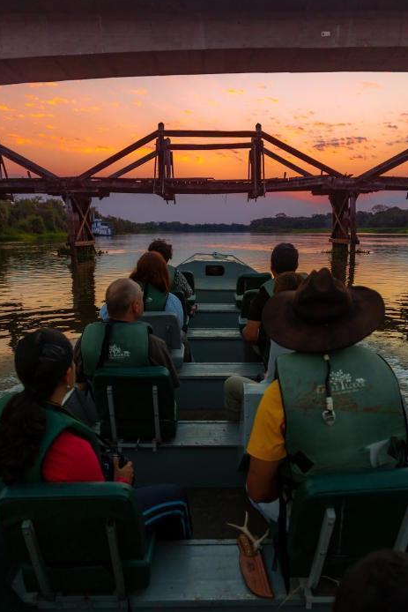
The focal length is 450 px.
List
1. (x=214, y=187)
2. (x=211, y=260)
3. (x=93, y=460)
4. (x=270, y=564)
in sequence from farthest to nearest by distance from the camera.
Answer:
(x=214, y=187) > (x=211, y=260) > (x=270, y=564) > (x=93, y=460)

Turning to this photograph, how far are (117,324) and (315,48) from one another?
30.4 meters

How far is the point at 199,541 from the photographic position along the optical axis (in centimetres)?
268

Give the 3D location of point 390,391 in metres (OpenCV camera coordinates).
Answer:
(0.86, 0.39, 2.03)

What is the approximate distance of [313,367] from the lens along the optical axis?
2038mm

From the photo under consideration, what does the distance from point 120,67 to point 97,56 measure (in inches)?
81.4

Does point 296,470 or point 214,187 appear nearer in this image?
point 296,470

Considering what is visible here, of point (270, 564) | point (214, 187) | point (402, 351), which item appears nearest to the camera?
point (270, 564)

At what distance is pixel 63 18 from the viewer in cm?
2778

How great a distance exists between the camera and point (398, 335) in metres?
11.7

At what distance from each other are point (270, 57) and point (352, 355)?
32.2 metres

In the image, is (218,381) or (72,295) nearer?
(218,381)

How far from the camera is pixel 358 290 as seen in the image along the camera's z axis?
2.40m

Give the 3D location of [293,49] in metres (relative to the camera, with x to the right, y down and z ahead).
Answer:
(5.51, -15.65, 28.72)

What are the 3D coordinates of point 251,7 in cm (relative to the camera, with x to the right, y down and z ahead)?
(285, -1753, 2785)

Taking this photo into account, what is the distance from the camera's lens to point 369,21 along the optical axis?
28118mm

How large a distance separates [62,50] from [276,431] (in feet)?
103

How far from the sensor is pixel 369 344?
35.1ft

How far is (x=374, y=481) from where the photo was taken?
1811 millimetres

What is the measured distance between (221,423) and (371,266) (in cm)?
3032

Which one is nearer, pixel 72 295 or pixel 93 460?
pixel 93 460

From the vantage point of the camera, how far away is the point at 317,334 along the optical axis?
2102 mm

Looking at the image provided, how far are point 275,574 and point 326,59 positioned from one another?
110ft
